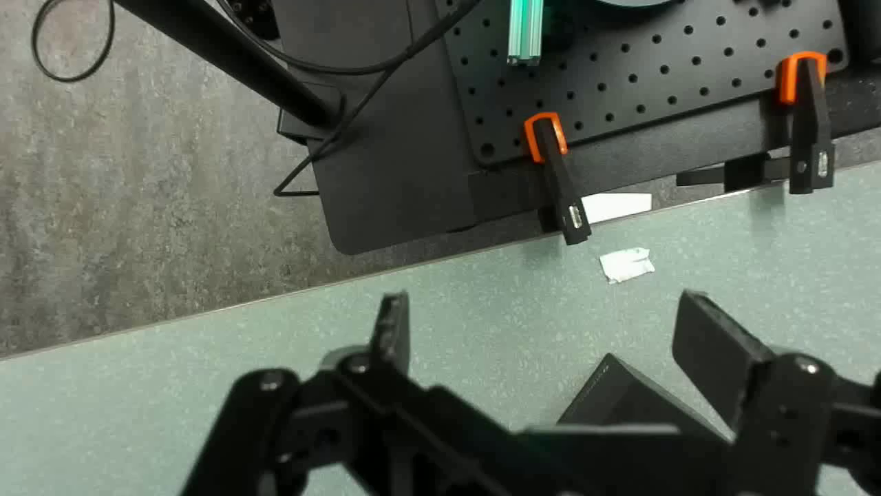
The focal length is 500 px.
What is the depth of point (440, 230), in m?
0.481
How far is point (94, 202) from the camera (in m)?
1.547
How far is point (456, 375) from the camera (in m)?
0.465
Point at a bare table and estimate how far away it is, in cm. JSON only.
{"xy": [166, 415], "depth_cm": 49.9}
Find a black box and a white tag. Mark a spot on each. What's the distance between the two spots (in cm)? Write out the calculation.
Black box: pixel (592, 393), depth ≈ 42.6 cm
White tag: pixel (629, 269), depth ≈ 44.7 cm
Gap across the image ≈ 11.1 cm
Depth gap = 44.7 - 42.6 = 2.1 cm
Total distance = √(gap across the image² + depth gap²) = √(11.1² + 2.1²) = 11.3 cm
